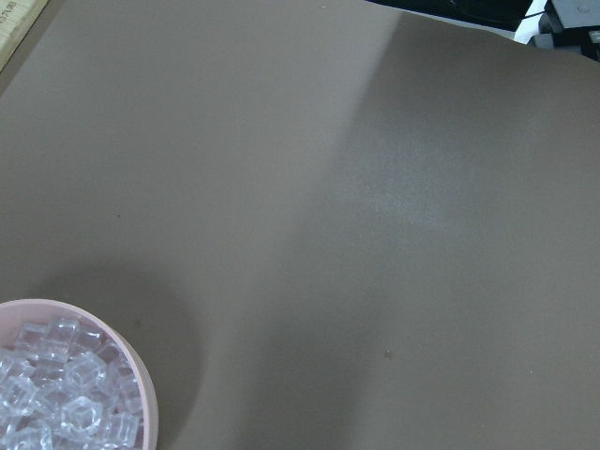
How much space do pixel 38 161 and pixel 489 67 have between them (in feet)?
1.67

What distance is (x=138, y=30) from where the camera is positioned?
0.52 meters

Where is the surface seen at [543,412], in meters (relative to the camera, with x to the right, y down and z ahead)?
(0.209, 0.163, 0.373)

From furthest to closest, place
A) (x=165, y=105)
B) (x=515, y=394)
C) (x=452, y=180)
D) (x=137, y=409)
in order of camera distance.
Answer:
(x=165, y=105)
(x=452, y=180)
(x=515, y=394)
(x=137, y=409)

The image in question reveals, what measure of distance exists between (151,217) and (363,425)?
0.29 metres

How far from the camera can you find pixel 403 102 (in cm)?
47.1

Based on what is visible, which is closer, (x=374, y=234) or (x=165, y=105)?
(x=374, y=234)

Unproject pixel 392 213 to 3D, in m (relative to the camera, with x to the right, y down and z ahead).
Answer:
(0.091, -0.010, 0.434)

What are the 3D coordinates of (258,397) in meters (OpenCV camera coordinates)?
(-0.039, 0.157, 0.391)

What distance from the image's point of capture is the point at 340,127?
0.47 metres

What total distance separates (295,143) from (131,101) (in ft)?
0.65

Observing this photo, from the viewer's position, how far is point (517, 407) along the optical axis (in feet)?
1.23

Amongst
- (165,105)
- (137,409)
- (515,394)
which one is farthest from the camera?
(165,105)

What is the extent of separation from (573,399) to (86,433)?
0.40m

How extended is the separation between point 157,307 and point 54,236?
0.452 ft

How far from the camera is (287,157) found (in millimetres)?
460

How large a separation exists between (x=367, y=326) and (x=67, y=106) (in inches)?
16.29

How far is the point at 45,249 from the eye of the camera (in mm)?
446

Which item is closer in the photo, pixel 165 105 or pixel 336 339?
pixel 336 339

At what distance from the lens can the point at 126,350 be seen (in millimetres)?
315

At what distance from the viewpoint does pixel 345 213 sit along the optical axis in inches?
17.22

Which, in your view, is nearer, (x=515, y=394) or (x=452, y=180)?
(x=515, y=394)

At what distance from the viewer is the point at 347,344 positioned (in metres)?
0.40
